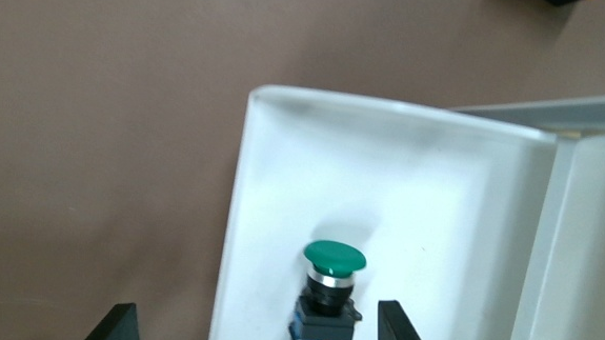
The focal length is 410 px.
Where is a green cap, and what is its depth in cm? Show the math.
Location: (337, 259)
Opposite edges: (304, 251), (364, 266)
Span in pixels = sqrt((364 - 304)^2 + (266 - 251)^2) = 62 px
Actual span: about 3.7 cm
Distance from the camera = focal length * actual span / span in pixels = 410 * 3.7 / 62 = 24.5 cm
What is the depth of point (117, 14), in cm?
31.0
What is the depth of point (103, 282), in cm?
33.6
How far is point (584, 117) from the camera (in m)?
0.19
